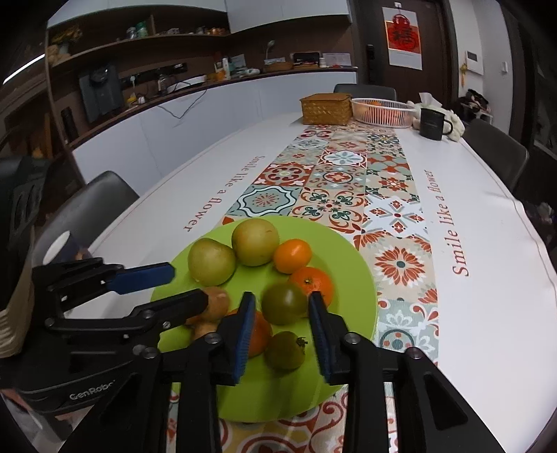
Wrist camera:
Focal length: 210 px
From the lens, the point at (353, 410) is about 4.5 cm away.
The distance of the point at (282, 304) from the point at (370, 385) is about 9.1 cm.
The camera is separated from the point at (282, 304) by 13.8 cm.
